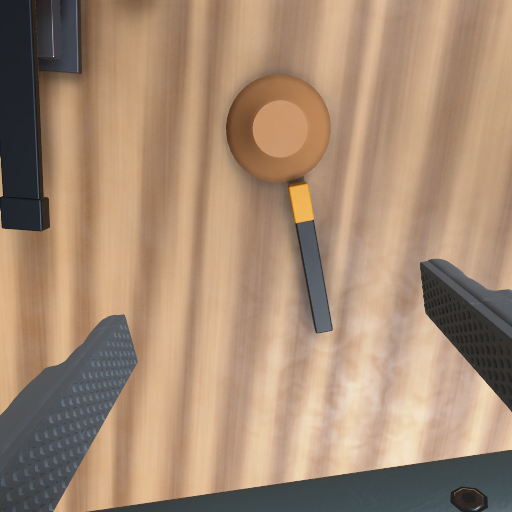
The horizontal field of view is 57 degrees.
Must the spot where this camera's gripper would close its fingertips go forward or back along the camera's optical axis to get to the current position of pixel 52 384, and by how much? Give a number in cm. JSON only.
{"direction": "back", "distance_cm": 5.8}

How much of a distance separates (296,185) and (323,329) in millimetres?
165

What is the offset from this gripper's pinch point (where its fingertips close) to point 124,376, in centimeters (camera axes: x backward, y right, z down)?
(1.2, -6.2, 2.5)

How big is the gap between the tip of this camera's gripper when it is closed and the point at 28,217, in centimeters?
31.4

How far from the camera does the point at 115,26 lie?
18.75 inches

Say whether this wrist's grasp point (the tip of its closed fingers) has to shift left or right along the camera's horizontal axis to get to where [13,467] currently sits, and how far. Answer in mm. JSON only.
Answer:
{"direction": "left", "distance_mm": 68}

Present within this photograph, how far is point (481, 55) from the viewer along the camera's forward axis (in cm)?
47.9

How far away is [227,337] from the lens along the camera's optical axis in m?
0.56

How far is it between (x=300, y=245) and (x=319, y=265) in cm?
3.1

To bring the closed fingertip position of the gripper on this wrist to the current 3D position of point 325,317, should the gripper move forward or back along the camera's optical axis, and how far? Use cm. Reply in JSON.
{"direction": "forward", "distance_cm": 32.2}

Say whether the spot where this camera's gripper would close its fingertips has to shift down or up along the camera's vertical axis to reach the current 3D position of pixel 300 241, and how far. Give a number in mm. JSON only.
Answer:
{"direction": "up", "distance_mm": 41}

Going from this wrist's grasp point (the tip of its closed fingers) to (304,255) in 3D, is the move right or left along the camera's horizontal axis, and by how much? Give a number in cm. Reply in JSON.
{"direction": "right", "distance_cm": 4.5}

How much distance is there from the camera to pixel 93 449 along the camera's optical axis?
1.970 ft

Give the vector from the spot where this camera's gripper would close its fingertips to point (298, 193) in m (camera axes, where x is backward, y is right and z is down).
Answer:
(-0.287, 0.037, -0.091)

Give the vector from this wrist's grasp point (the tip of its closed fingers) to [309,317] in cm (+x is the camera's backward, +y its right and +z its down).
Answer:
(-34.6, 5.5, 4.7)

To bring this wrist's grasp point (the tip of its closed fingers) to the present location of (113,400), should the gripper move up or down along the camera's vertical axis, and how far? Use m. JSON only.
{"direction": "down", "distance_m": 0.030}

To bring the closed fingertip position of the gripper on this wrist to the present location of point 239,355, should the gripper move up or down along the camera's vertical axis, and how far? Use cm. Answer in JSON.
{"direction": "down", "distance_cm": 9.4}

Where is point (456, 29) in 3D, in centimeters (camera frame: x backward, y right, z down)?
(-47.3, 20.2, -22.8)

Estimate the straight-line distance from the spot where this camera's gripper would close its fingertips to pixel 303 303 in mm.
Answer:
346

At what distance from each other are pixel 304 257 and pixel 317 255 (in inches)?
0.56
